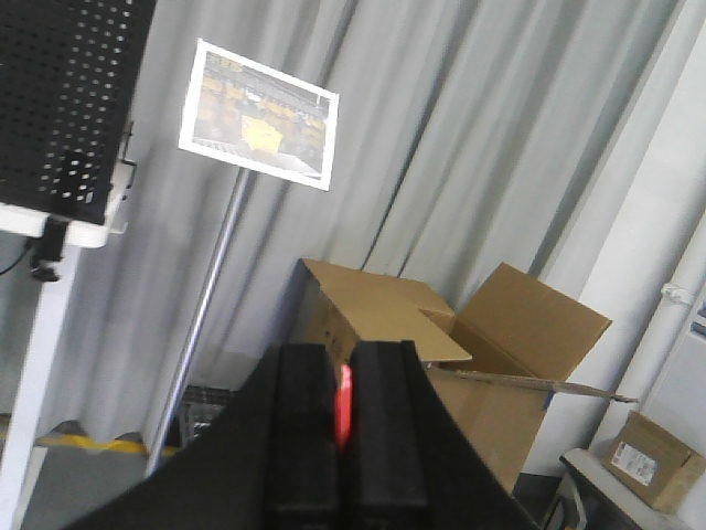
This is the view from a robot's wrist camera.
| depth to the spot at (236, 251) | 1.53 metres. |
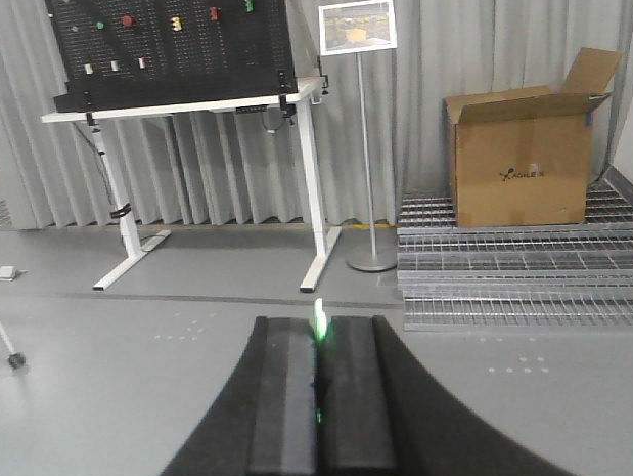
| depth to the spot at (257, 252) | 2.58 metres. |
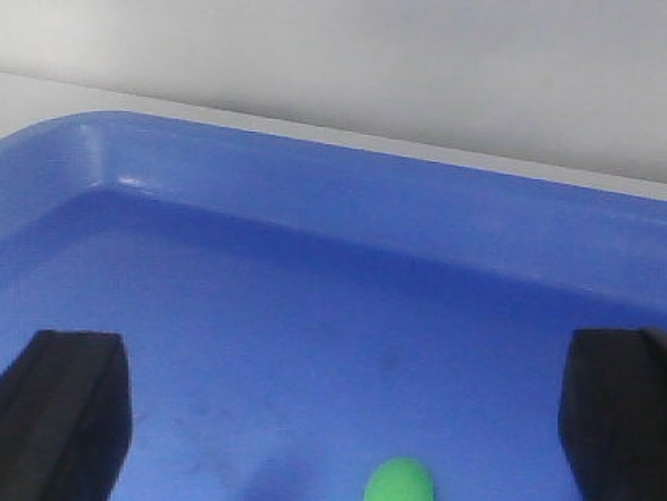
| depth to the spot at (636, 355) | 0.10 metres. |
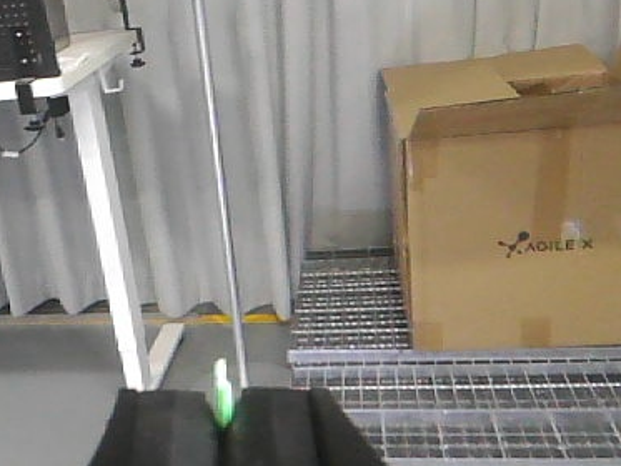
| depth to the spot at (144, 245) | 2.21 metres. |
